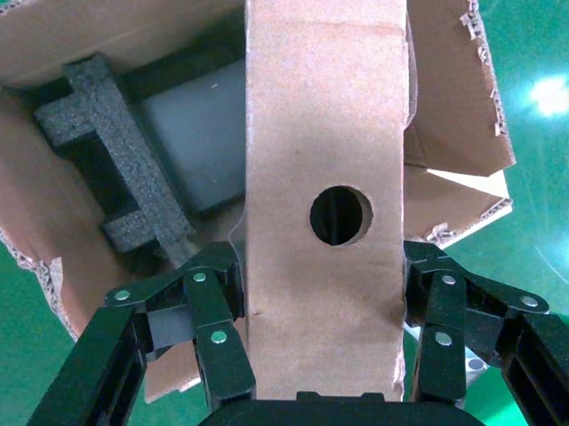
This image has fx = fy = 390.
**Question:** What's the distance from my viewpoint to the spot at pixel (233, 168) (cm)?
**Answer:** 54.8 cm

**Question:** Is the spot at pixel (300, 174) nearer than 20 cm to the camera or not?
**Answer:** yes

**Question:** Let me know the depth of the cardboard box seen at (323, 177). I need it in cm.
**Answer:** 11.9 cm

